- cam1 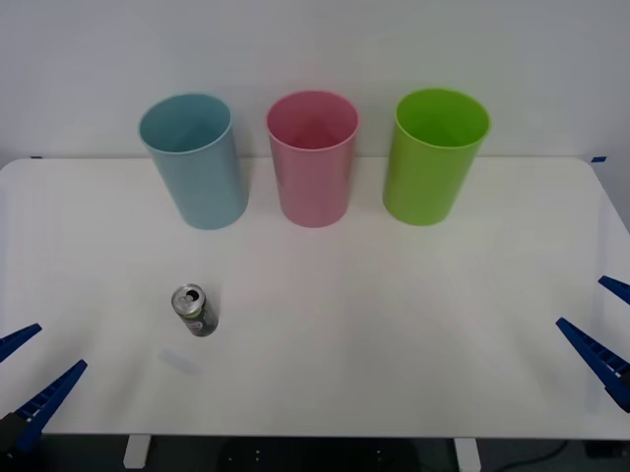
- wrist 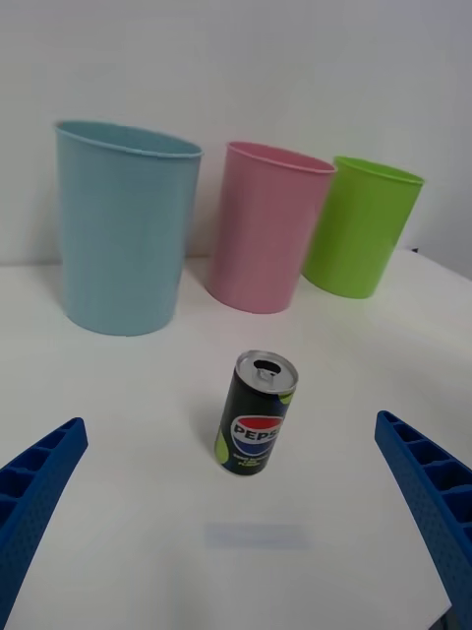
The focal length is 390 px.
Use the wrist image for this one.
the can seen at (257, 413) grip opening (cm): 5.1
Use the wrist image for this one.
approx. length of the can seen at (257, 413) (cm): 11.2
